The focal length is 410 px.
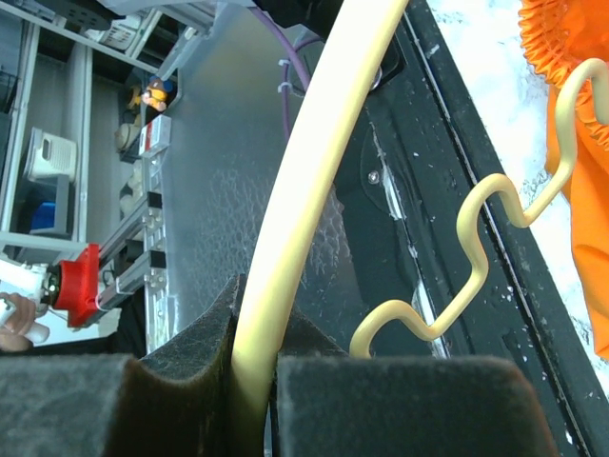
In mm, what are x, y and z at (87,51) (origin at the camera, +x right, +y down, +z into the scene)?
(-1266, -1028, 2308)

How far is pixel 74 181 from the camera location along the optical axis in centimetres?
189.2

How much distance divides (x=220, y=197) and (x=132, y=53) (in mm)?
2098

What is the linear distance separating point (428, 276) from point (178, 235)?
45.6 centimetres

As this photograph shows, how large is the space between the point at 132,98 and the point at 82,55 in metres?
0.438

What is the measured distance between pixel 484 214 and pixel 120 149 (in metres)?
2.712

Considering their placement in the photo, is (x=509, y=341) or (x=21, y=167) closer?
(x=509, y=341)

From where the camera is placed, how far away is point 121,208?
2.316 meters

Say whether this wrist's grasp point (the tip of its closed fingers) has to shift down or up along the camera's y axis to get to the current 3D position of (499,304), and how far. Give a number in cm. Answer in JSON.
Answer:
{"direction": "down", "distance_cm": 3.3}

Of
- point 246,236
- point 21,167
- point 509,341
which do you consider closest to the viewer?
point 509,341

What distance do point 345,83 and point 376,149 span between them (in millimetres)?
329

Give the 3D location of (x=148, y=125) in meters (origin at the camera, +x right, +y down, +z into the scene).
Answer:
(-0.303, -0.201, 0.782)

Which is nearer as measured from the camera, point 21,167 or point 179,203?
point 179,203

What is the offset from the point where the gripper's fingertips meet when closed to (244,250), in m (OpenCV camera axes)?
(-0.063, 0.009, 0.379)

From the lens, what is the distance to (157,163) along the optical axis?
30.48 inches

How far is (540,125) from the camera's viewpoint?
29.5 centimetres

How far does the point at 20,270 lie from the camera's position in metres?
0.828

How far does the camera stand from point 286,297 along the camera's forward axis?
80 mm

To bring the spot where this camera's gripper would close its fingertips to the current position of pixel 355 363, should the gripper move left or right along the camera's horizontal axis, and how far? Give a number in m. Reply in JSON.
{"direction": "right", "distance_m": 0.020}

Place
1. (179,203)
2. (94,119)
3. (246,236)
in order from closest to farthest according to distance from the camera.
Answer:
(246,236) < (179,203) < (94,119)

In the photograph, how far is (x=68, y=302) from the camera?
0.834 meters

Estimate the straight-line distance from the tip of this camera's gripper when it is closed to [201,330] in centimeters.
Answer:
5.8

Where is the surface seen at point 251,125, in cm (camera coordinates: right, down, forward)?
(-7.3, -14.1, 56.1)

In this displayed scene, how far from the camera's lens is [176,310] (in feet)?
2.085

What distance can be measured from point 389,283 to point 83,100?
91.74 inches

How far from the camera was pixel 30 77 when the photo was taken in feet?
6.304

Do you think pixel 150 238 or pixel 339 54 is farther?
pixel 150 238
